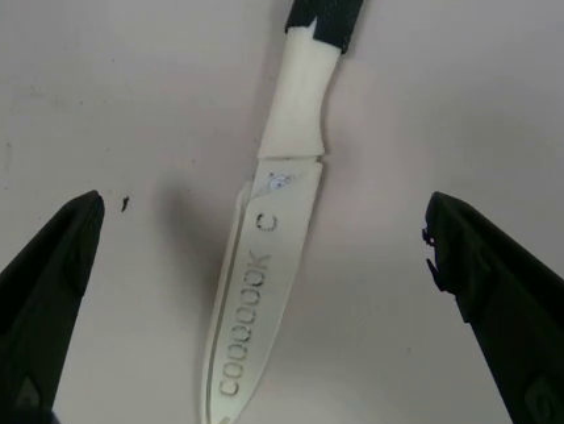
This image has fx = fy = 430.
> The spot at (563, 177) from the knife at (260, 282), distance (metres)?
About 0.118m
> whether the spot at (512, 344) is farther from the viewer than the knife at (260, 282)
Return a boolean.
False
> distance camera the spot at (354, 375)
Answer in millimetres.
About 166mm
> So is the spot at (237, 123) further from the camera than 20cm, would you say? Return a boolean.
False
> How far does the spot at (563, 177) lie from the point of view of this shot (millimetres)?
About 168mm
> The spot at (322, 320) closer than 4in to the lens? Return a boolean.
False
